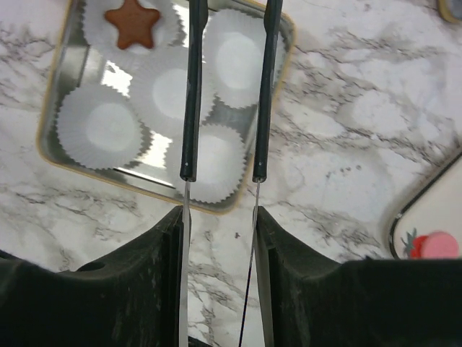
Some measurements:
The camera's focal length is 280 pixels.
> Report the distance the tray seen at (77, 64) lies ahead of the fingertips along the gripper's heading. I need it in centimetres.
16.8cm from the fingertips.
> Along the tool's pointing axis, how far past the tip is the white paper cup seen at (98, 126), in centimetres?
14.0cm ahead.
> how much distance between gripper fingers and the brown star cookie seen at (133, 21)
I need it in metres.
The gap is 0.216m.
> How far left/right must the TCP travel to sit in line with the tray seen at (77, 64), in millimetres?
From here, 139mm to the left.
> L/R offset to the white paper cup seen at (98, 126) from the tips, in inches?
Should be 5.1in to the left.
